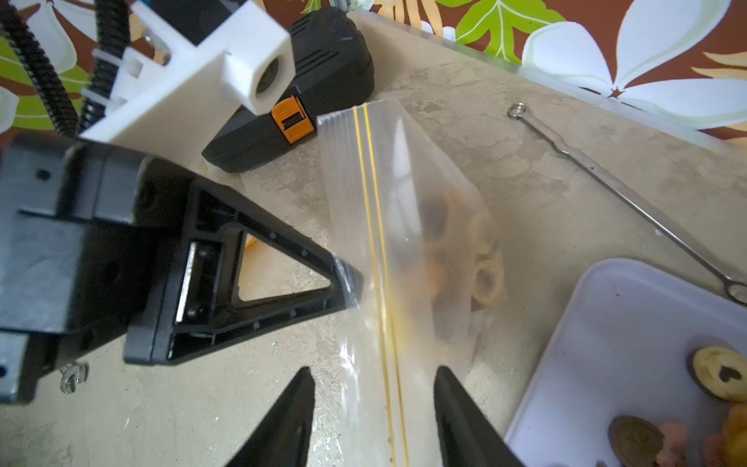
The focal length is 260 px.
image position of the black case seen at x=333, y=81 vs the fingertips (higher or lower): higher
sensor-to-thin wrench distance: 25.5 cm
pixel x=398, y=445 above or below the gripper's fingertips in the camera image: below
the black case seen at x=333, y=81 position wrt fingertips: left 4.9 cm, up 9.8 cm, forward 29.5 cm
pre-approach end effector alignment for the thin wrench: right 20.2 cm, up 3.2 cm
